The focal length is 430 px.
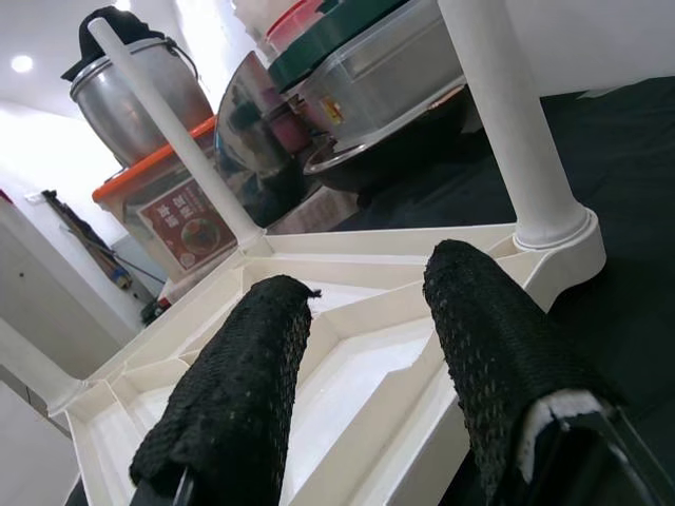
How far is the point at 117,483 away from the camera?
0.305 meters

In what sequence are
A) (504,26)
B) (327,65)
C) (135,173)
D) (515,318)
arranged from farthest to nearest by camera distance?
(135,173)
(327,65)
(504,26)
(515,318)

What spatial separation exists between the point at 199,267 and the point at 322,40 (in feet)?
1.958

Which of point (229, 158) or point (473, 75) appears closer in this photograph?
point (473, 75)

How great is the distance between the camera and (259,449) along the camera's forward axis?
0.060 meters

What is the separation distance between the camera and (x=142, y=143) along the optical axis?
3.268ft

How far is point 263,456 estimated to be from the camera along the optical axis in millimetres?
61

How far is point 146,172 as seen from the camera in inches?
38.08

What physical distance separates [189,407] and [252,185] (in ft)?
3.236

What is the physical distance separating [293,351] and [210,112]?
1091 millimetres

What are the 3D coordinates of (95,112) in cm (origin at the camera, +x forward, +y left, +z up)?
(98.1, 56.6, 32.5)

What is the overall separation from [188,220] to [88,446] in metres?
0.685

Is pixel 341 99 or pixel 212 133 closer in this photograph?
pixel 341 99

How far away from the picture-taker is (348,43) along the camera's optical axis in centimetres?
65.3

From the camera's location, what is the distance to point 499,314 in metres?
0.070

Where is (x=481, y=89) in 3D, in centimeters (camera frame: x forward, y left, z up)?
(26.0, -8.4, 10.0)

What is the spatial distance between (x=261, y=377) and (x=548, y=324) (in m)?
0.045

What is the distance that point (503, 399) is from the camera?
61 millimetres

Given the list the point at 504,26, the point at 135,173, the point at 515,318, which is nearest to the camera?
the point at 515,318

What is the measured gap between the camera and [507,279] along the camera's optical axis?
0.079 m

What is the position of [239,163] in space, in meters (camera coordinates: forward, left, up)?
(1.001, 0.238, 0.209)

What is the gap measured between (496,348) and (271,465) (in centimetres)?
3.8

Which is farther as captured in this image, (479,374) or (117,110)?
(117,110)
